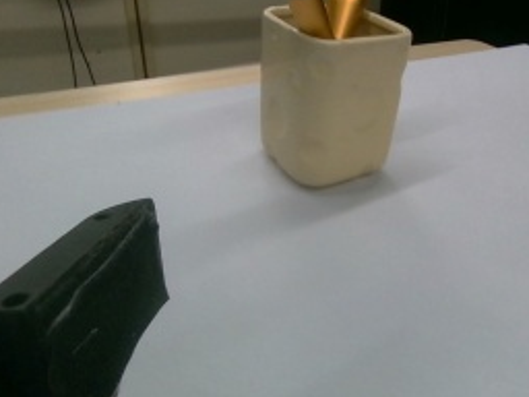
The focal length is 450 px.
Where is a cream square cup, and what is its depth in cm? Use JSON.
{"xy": [329, 77], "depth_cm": 26.9}
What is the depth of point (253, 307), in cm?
23.3
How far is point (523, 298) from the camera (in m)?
0.26
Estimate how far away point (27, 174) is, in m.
0.31
